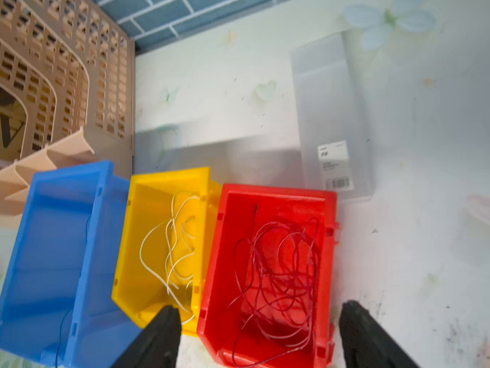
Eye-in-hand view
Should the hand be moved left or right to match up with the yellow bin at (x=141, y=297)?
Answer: left
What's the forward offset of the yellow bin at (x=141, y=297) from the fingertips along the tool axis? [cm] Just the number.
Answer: 14.9
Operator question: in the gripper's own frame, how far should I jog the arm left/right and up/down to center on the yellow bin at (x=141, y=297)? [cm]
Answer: 14.6 left, 18.3 down
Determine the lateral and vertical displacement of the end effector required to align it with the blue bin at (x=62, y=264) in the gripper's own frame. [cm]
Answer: 28.9 left, 18.6 down
